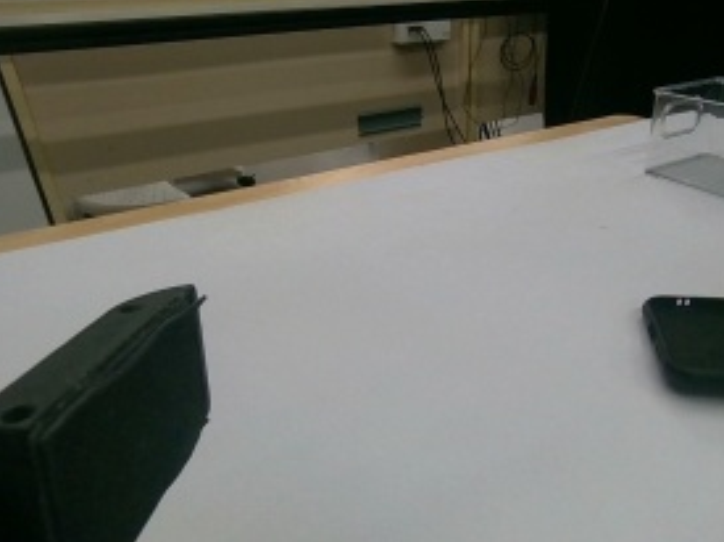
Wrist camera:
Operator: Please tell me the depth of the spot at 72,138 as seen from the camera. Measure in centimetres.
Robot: About 135.5 cm from the camera.
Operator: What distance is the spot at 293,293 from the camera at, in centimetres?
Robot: 34.3 cm.
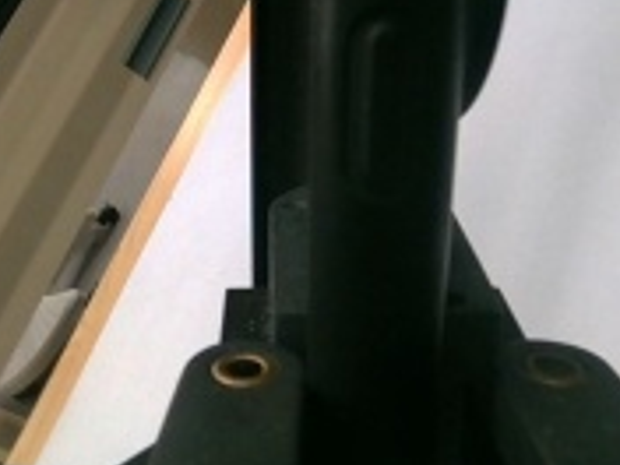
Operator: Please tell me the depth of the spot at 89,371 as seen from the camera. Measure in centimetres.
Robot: About 45.6 cm from the camera.
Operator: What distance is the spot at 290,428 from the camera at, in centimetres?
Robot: 6.7 cm.
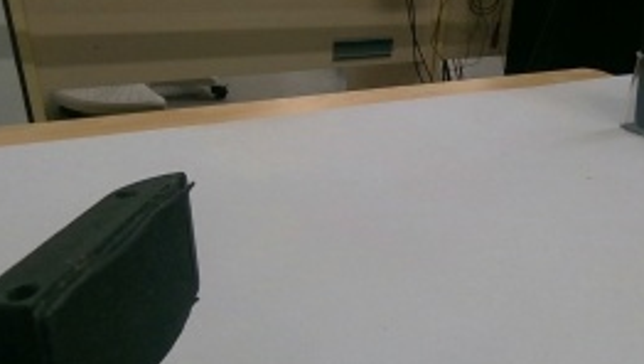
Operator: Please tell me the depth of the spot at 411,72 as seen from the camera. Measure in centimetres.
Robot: About 177.9 cm from the camera.
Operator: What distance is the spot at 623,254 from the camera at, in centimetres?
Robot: 29.4 cm.
